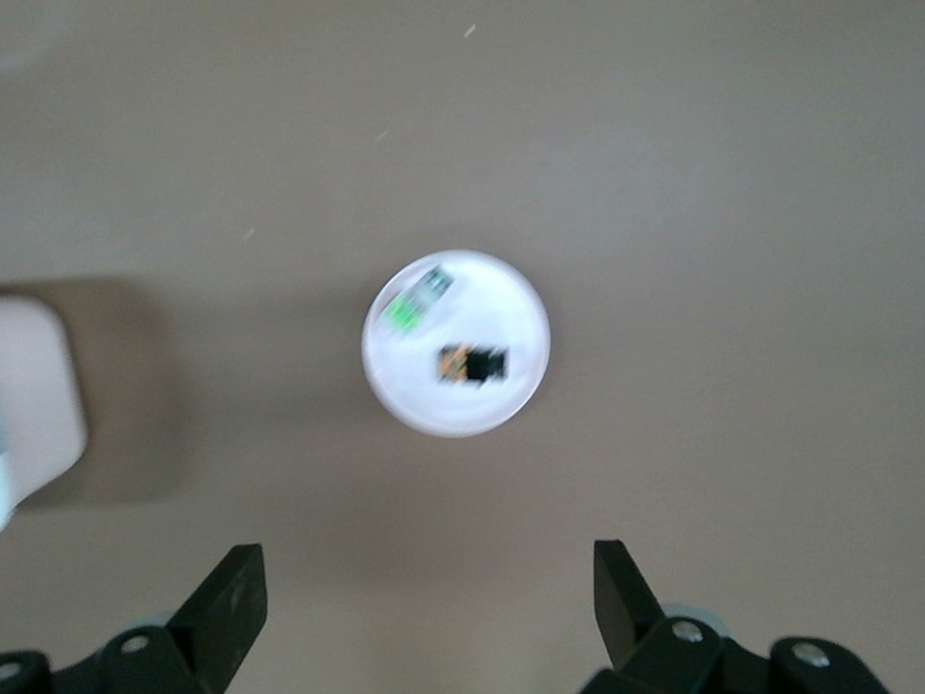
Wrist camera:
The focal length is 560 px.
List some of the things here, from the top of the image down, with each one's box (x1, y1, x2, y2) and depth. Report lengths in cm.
1. white round plate: [363, 250, 551, 437]; 56.7 cm
2. green clear battery: [383, 266, 454, 334]; 54.7 cm
3. white plastic container: [0, 296, 87, 529]; 53.7 cm
4. black battery: [439, 346, 507, 385]; 57.5 cm

